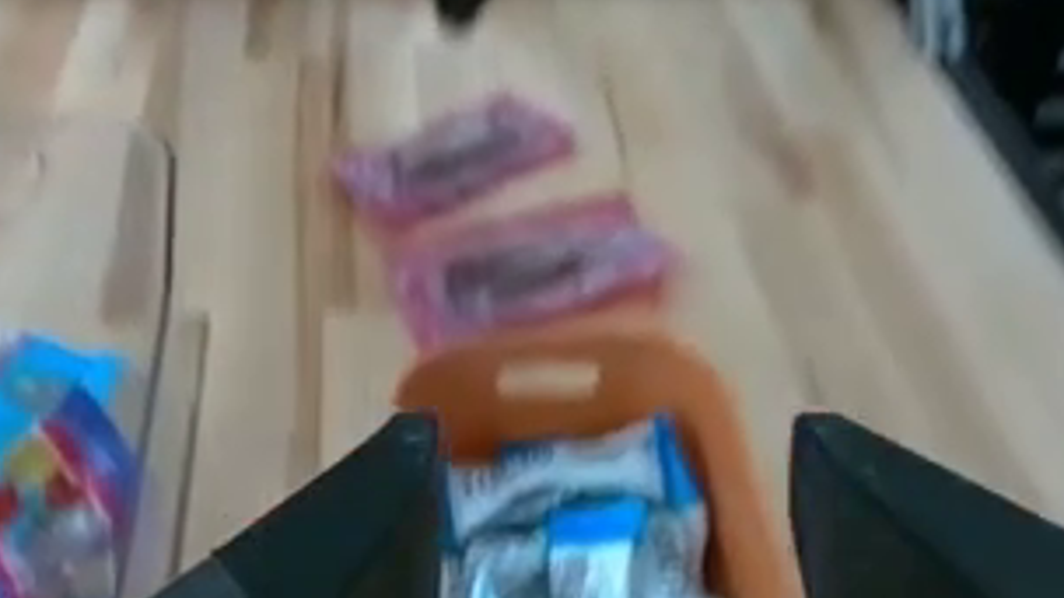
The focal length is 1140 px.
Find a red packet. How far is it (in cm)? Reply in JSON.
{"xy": [519, 271], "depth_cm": 46.1}
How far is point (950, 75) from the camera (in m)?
0.597
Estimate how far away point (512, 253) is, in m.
0.469
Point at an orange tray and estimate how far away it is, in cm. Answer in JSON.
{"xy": [582, 379], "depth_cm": 37.0}
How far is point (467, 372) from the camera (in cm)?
36.0
